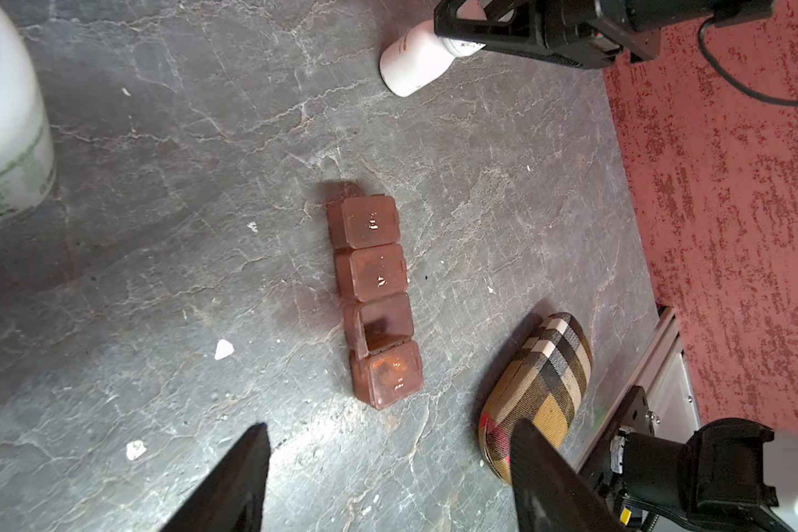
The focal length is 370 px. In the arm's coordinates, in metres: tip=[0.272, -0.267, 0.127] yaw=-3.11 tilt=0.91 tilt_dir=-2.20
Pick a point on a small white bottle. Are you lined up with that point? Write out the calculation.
Small white bottle: at (417, 59)
Spot straight below the gripper: (240, 382)
Offset right in the image ≈ 0.087 m
Offset up in the image ≈ 0.183 m
Image right, in the arm's axes = (cos(yaw), sin(yaw)) = (cos(-3.11), sin(-3.11)) = (-1.000, -0.032)
Image up, in the arm's axes = (-sin(yaw), cos(yaw)) = (0.032, -1.000)
Move = offset right × image right + offset up × image up = 0.087 × (-1.000, -0.032) + 0.183 × (0.032, -1.000) = (-0.081, -0.186) m
Goal = tip + move = (0.272, -0.267) + (-0.081, -0.186) = (0.191, -0.453) m
Distance to move = √((-0.081)² + (-0.186)²) = 0.203 m
Lined up (within 0.02 m)? 0.203 ≥ 0.02, so no
